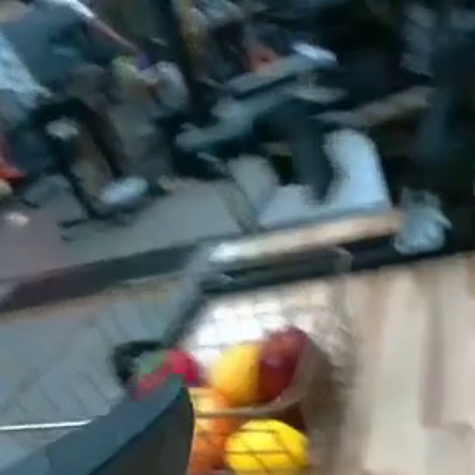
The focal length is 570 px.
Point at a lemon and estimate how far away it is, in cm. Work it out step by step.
Position in the image: (267, 446)
Edge pixels: (225, 453), (305, 453)
Size in pixels = 305 - 225 = 80 px
True size ≈ 6.8 cm
Depth = focal length × true size / size in pixels = 570 × 6.8 / 80 = 48.5 cm
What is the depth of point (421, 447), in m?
0.46
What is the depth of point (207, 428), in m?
0.48
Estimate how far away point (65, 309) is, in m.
3.29
